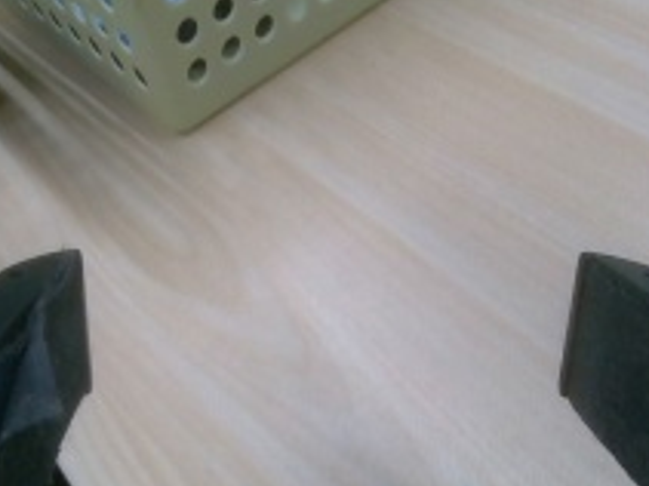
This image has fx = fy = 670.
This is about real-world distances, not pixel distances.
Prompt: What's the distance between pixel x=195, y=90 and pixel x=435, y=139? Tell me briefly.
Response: It comes to 0.081 m.

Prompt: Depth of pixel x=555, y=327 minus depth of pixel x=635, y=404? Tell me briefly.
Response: By about 0.087 m.

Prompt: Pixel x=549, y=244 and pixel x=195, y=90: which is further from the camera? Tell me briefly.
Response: pixel x=195, y=90

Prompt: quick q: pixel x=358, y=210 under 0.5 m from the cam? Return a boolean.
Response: True

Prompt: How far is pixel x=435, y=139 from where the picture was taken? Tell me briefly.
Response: I'd say 0.221 m.

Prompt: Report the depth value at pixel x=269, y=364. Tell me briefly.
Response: Looks like 0.175 m.

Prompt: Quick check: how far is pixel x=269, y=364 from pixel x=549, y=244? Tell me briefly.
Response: Best guess: 0.084 m.

